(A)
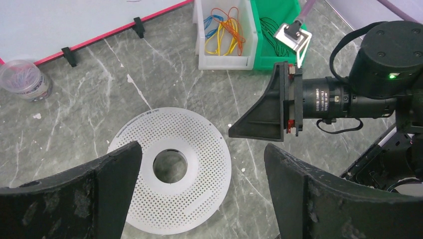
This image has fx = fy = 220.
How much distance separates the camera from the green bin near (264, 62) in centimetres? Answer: 47.2 centimeters
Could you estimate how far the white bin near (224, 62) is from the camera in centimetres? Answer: 45.7 centimeters
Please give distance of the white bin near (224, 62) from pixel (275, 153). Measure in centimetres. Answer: 36.4 centimeters
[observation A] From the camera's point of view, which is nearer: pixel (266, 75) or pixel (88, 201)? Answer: pixel (88, 201)
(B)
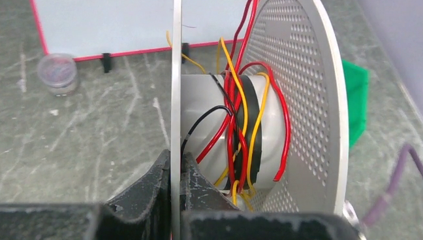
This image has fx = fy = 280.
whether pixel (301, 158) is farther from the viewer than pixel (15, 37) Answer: no
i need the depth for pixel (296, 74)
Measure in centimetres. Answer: 14.9 centimeters
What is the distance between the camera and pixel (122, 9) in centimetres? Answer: 49.1 centimeters
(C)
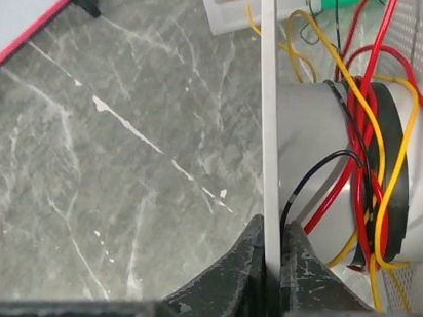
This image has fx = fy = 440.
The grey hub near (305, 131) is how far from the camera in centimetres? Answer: 15.8 centimeters
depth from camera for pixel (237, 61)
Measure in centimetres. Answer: 49.6 centimeters
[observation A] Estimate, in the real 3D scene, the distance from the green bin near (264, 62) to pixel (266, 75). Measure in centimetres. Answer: 4.5 centimeters
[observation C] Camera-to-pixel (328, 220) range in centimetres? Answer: 15.7 centimeters
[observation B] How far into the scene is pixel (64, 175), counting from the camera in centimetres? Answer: 43.8 centimeters
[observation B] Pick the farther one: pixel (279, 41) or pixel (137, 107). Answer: pixel (137, 107)
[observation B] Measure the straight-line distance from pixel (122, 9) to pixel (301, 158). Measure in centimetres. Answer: 45.8 centimeters
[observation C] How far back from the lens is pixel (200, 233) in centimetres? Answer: 44.8 centimeters
